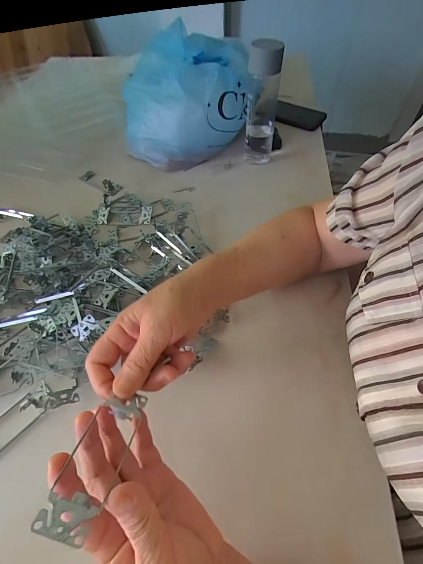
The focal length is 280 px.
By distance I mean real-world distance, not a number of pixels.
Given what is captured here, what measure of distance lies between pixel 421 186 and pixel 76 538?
1.180ft

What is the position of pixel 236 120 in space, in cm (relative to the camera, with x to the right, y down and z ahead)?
(5.0, -32.6, 57.5)

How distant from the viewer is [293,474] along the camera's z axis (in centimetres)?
31.9

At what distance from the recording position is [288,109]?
647 mm

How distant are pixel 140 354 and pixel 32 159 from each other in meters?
0.595

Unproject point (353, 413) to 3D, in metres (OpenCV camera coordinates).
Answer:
(0.168, 0.155, 0.336)

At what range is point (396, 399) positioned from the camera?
0.236m

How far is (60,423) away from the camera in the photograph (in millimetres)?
337

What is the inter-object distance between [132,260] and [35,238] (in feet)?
0.514

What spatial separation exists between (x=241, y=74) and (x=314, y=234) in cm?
37.5

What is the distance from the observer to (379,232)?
12.31 inches

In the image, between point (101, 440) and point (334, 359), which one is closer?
point (101, 440)

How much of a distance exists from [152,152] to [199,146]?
10.0 cm

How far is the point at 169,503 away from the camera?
0.807ft

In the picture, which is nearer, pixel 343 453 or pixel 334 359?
pixel 343 453

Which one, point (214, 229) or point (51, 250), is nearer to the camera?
point (51, 250)

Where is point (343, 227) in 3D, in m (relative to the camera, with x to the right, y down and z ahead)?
(0.155, -0.064, 0.334)

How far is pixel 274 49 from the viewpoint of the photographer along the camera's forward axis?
480 millimetres

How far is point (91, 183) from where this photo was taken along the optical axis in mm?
604

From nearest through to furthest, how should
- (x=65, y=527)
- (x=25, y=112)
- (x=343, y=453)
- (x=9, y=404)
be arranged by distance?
(x=65, y=527) < (x=343, y=453) < (x=9, y=404) < (x=25, y=112)

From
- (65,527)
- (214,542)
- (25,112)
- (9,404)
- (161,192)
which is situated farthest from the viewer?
(25,112)

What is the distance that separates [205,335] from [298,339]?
0.412 ft

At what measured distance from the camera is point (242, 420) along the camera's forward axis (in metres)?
0.348
